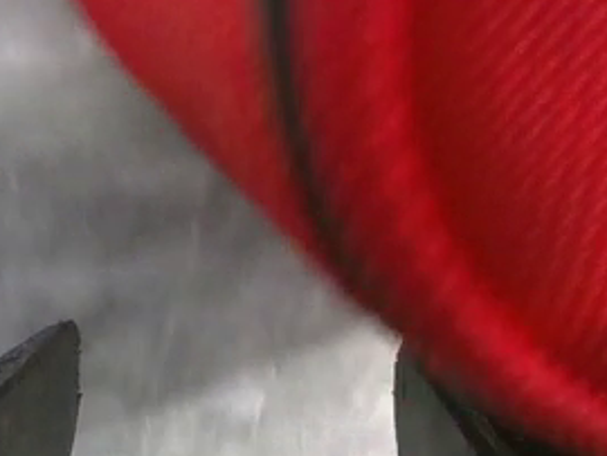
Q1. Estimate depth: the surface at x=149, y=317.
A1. approximately 15.6 centimetres

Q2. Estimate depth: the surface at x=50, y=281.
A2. approximately 14.5 centimetres

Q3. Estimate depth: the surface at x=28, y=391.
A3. approximately 11.8 centimetres

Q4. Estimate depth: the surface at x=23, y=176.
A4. approximately 13.5 centimetres

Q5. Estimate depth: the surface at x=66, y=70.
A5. approximately 13.2 centimetres

